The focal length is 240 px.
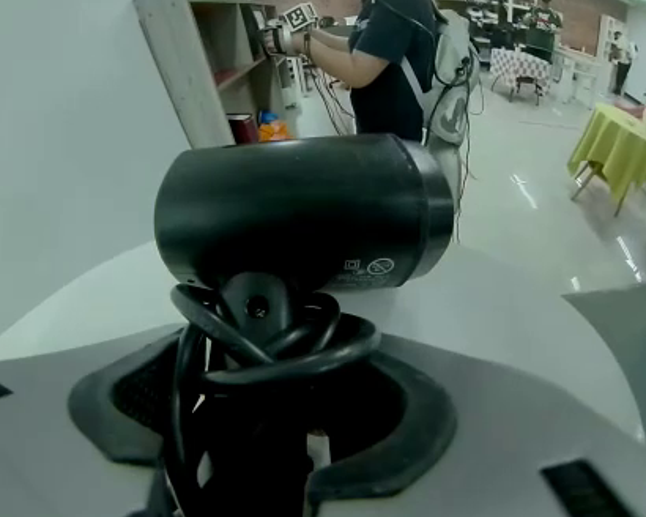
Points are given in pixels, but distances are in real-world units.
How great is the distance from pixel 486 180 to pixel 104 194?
237.7 centimetres

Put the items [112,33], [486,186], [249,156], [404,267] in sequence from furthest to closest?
1. [486,186]
2. [112,33]
3. [404,267]
4. [249,156]

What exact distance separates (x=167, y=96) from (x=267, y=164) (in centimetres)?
57.5

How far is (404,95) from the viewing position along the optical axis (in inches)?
24.58

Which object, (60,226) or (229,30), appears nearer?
(60,226)

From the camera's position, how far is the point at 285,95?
104.8 cm

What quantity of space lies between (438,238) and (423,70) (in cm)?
74.6

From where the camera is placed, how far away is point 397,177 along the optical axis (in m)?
0.102

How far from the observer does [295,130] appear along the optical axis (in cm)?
98.4

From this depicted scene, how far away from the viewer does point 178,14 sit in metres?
0.263

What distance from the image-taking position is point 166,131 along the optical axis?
1.411 feet

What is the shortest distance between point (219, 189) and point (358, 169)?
6.0cm

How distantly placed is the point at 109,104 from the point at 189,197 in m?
0.451

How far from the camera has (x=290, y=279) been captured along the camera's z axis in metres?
0.103

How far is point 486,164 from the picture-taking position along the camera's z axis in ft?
6.267

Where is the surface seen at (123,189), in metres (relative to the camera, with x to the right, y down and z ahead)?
(-0.389, -0.121, 0.350)

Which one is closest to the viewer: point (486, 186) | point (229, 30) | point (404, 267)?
point (404, 267)

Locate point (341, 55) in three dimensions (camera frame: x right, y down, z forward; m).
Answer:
(0.081, -0.557, 0.531)

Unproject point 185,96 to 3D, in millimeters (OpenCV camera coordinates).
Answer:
(-317, -380, 416)

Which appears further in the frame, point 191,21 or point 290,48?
point 290,48

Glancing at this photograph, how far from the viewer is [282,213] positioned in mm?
95

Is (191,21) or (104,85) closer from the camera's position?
(104,85)

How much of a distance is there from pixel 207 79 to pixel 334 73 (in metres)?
0.379
